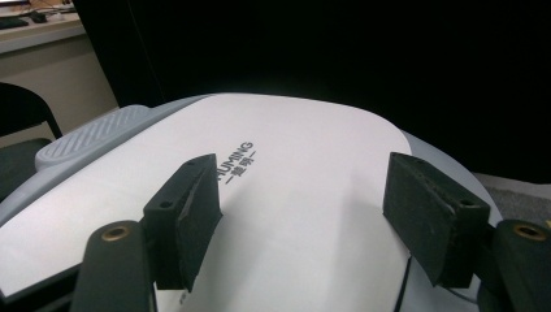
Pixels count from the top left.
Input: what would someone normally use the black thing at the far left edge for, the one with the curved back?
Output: it looks like a chair, so it's normally used for sitting on.
Input: Which of the point at (161, 247) and the ribbed grey handle at (98, 133) is at the greater distance from the camera? Tell me briefly.
Output: My answer is the ribbed grey handle at (98, 133).
Input: Compute the depth of the point at (104, 65) in camera coordinates. Tell me briefly.
Output: Looks like 1240 mm.
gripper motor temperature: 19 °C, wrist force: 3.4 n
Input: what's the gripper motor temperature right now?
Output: the gripper motor is at 19 °c.
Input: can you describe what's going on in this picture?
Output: two dark gripper fingers are reaching over a smooth white surface with a grey rim and some dark printing on it. behind it is a large black area, with part of a desk in the upper left and a bit of grey floor on the right.
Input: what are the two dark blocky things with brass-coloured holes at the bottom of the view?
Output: they're the fingers of the gripper.
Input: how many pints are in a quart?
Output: two pints
